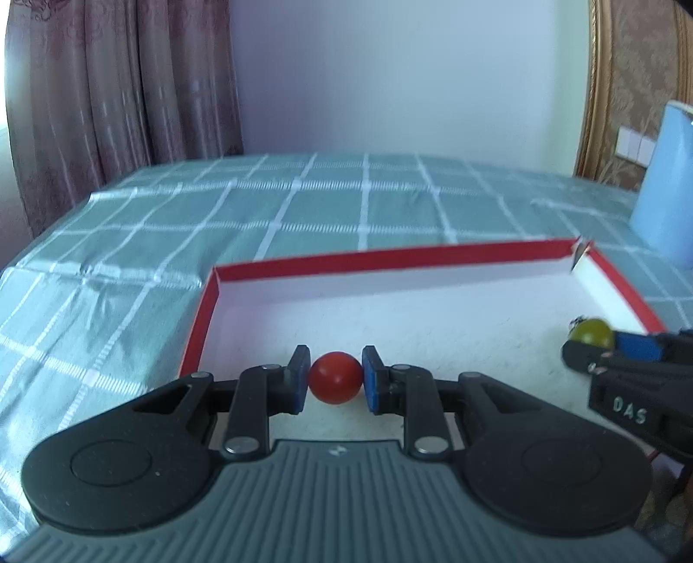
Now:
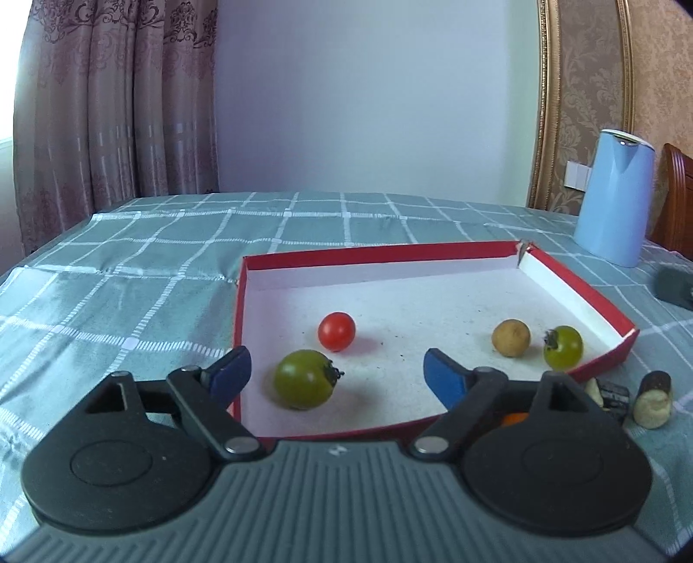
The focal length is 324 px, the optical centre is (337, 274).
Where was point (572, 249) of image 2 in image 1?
[628, 240]
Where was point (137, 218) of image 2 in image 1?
[133, 197]
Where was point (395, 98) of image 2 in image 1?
[429, 46]
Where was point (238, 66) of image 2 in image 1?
[255, 18]
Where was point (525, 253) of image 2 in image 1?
[581, 257]
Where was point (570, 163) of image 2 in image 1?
[622, 130]
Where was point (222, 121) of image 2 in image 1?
[242, 75]
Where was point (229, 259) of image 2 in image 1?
[213, 255]
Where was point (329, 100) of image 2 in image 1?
[356, 49]
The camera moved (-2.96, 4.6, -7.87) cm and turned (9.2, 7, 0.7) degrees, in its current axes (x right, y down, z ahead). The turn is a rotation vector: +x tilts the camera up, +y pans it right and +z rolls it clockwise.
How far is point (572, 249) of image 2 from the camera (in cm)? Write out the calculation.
Same point in image 1: (628, 240)
Lens distortion: too large to triangulate
Estimated depth ≈ 45.1 cm
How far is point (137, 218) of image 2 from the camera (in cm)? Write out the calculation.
Same point in image 1: (133, 197)
Lens distortion: too large to triangulate
Estimated depth ≈ 48.4 cm
